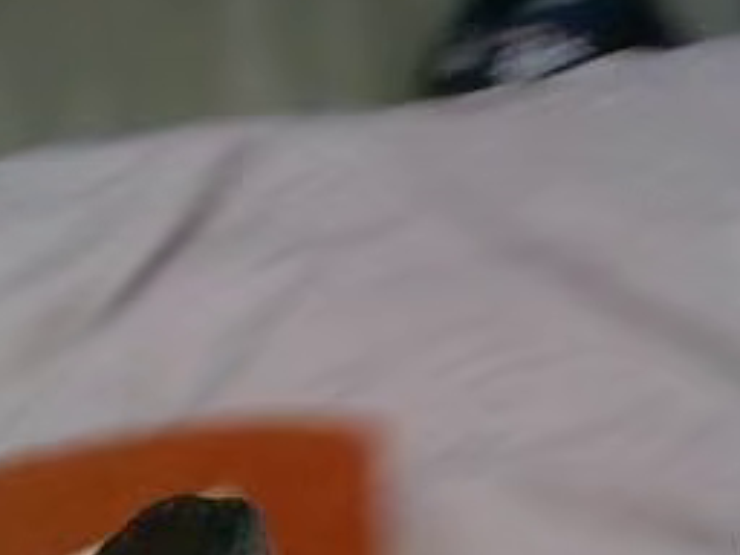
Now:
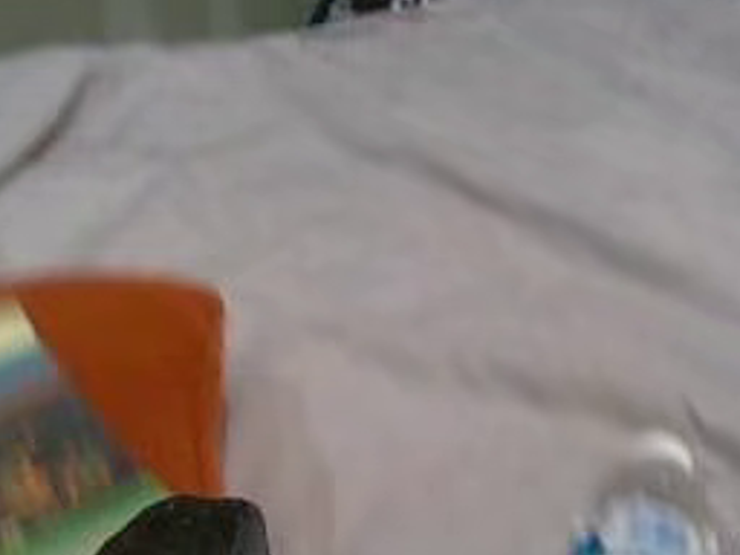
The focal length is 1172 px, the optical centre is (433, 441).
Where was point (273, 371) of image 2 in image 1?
[422, 501]
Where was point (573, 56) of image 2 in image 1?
[713, 139]
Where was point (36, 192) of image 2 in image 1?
[179, 286]
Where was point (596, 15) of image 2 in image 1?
[736, 93]
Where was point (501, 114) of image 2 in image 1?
[641, 206]
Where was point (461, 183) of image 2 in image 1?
[603, 286]
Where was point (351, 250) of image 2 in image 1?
[495, 362]
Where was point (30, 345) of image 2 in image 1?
hidden
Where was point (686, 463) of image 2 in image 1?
out of view
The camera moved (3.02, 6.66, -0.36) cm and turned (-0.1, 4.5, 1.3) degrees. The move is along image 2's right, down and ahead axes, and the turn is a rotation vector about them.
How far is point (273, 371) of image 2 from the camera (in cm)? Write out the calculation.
Same point in image 1: (422, 501)
Lens distortion: small
Without the rotation = (422, 501) rotated by (0.1, -4.5, -1.3) degrees = (331, 500)
Disparity in y = 500 - 371 = 129 px
Pixels from centre = 500 - 441 = 59 px
Depth = (focal length * move down - pixels from centre * move ahead) / disparity = (1172 * 6.66 - 59 * (-0.36)) / 129 = (7805.52 - (-21.24)) / 129 = 7826.76 / 129 = 60.7 cm
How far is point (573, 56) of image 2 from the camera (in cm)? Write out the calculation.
Same point in image 1: (713, 139)
Lens distortion: small
Without the rotation = (713, 139) rotated by (0.1, -4.5, -1.3) degrees = (611, 136)
Disparity in y = 136 - 56 = 80 px
Pixels from centre = 136 - 441 = -305 px
Depth = (focal length * move down - pixels from centre * move ahead) / disparity = (1172 * 6.66 - (-305) * (-0.36)) / 80 = (7805.52 - 109.8) / 80 = 7695.72 / 80 = 96.2 cm
